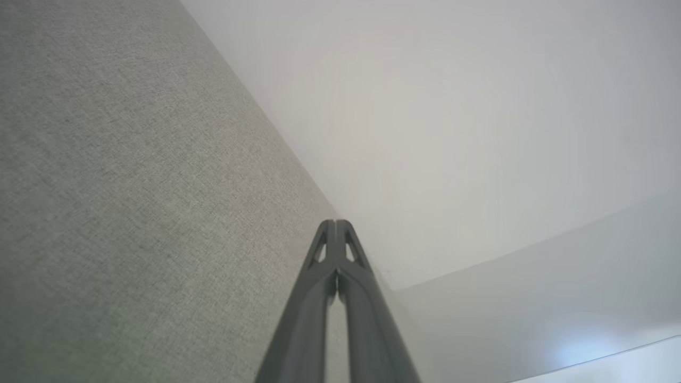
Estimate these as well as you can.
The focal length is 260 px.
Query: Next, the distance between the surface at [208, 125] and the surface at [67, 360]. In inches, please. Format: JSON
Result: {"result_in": 8.3}
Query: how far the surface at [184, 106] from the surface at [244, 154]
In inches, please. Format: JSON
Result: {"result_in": 2.9}
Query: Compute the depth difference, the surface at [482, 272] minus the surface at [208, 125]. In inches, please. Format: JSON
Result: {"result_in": 21.1}
